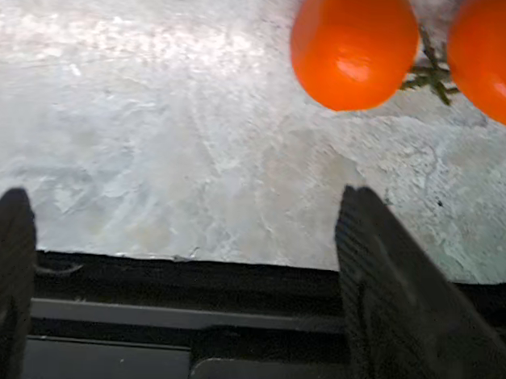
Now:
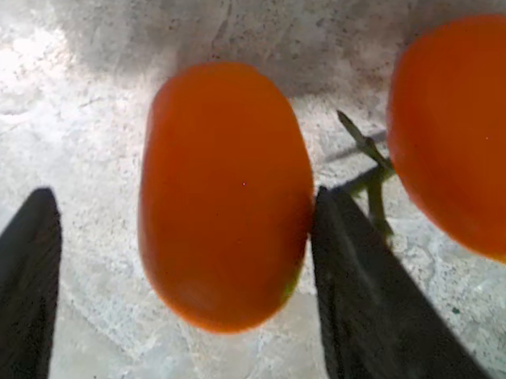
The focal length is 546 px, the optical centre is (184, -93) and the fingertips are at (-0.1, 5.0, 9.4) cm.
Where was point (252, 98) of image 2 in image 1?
out of view
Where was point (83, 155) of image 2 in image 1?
[240, 11]
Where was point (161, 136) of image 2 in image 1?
out of view
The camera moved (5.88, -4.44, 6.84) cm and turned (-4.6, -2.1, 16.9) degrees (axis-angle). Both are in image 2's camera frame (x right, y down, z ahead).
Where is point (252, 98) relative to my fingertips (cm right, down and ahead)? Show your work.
In image 1: out of view, so can't triangulate
Depth: about 10.1 cm
Right of the camera: about 1.2 cm
Down from the camera: about 3.3 cm
Offset = (right, down, depth) - fingertips = (1.2, 3.3, 10.1) - (-0.1, 5.0, 9.4) = (1.3, -1.7, 0.7) cm
Between the fingers? maybe
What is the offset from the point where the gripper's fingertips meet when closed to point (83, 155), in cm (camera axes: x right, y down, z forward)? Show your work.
In image 1: (240, 11)
Lens distortion: small
Without the rotation = (240, 11) rotated by (4.6, 2.1, -16.9) degrees = (281, -56)
Disparity in y = -56 - 155 = -211 px
Pixels from centre = -56 - (-93) = 37 px
Depth = (focal length * move down - pixels from centre * move ahead) / disparity = (546 * (-4.44) - 37 * 6.84) / (-211) = (-2424.24 - 253.08) / (-211) = -2677.32 / (-211) = 12.7 cm
Right of the camera: about -2.4 cm
Down from the camera: about 5.4 cm
Offset = (right, down, depth) - fingertips = (-2.4, 5.4, 12.7) - (-0.1, 5.0, 9.4) = (-2.3, 0.4, 3.3) cm
Between the fingers? no
